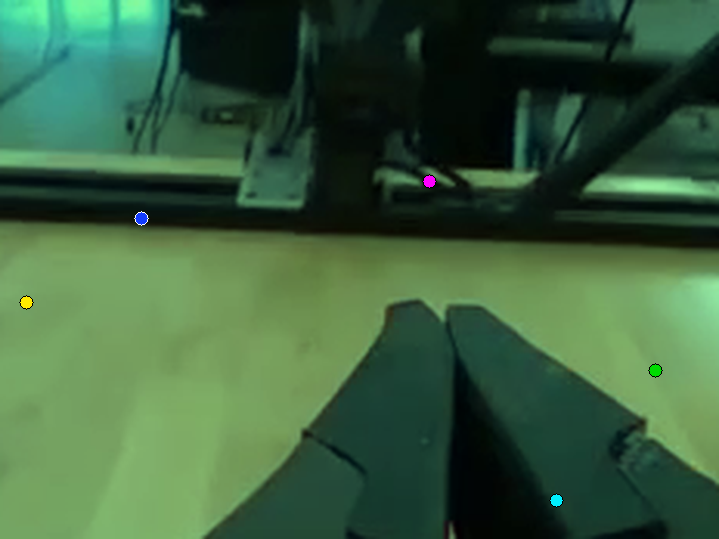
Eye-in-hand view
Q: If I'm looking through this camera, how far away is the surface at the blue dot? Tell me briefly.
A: I'd estimate 30.0 inches.
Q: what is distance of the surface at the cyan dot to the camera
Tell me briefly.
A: It's roughly 2.7 inches from the lens.
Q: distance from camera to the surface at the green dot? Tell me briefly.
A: Close to 23.1 inches.
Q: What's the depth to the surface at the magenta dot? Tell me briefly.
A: Somewhere near 31.7 inches.
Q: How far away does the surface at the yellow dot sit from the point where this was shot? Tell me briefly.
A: Depth: 24.8 inches.
